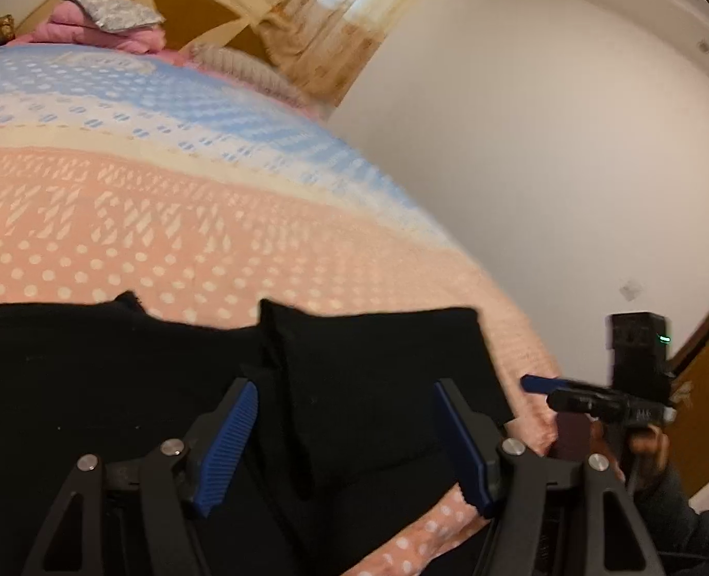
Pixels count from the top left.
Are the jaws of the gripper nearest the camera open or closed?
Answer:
They're open.
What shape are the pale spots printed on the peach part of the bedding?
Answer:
The pale spots are round dots.
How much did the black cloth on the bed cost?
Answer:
Can't tell from the photo.
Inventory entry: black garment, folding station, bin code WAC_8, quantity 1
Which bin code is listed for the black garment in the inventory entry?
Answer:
The bin code listed is WAC_8.
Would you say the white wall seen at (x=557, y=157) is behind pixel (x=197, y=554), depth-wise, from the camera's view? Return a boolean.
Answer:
true
